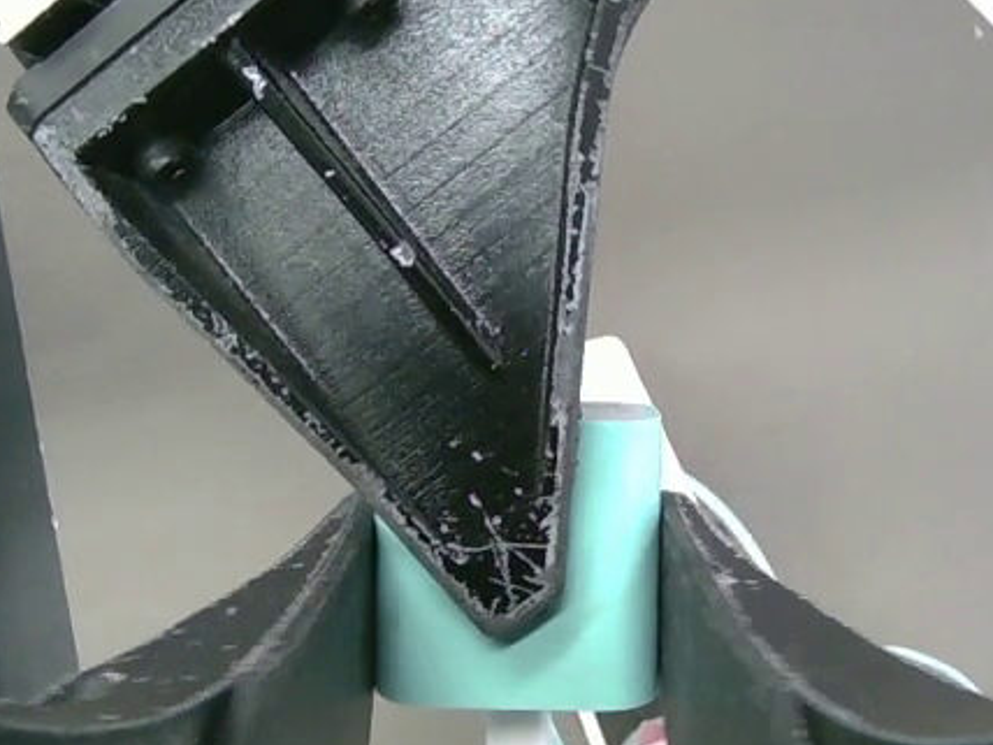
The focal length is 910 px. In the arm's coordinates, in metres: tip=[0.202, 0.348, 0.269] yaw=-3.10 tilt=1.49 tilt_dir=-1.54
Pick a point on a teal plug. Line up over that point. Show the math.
Teal plug: at (590, 657)
Where the gripper would land: (524, 516)
Error right in the image ~ 0.008 m
Error up in the image ~ -0.026 m
Image right, in the arm's axes = (cos(yaw), sin(yaw)) = (cos(-3.10), sin(-3.10)) = (-0.999, -0.042)
Image up, in the arm's axes = (-sin(yaw), cos(yaw)) = (0.042, -0.999)
Move = error right * image right + error up * image up = 0.008 * (-0.999, -0.042) + (-0.026) * (0.042, -0.999) = (-0.009, 0.026) m
New position = tip + move = (0.202, 0.348) + (-0.009, 0.026) = (0.193, 0.374) m
Distance to move = sqrt((-0.009)**2 + 0.026**2) = 0.028 m
Lined up before the move (within 0.02 m)? 0.028 >= 0.02, so no
